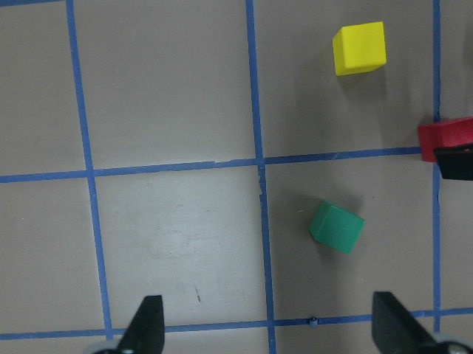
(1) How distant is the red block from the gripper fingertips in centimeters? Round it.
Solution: 37 centimetres
